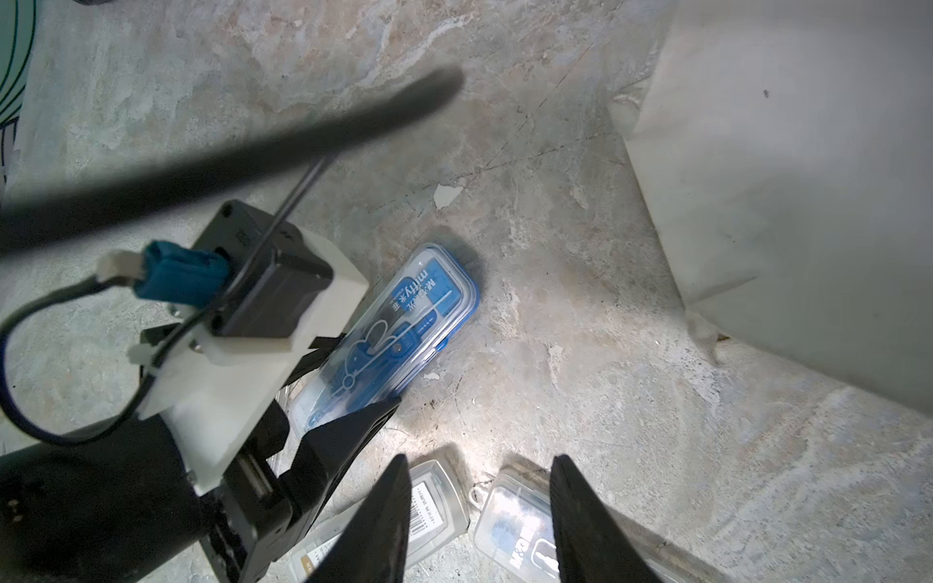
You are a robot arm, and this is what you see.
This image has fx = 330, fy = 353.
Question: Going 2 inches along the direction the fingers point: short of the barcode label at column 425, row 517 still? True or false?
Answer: true

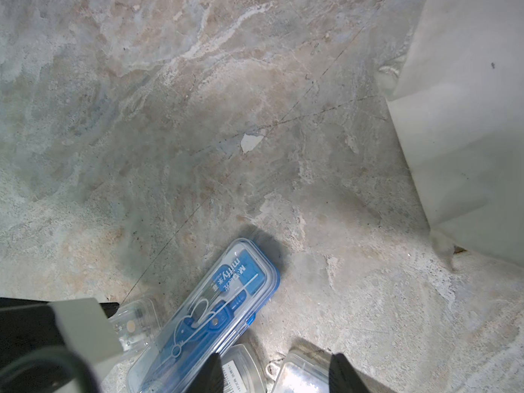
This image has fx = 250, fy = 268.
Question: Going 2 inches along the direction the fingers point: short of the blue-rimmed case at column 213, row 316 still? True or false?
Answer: true

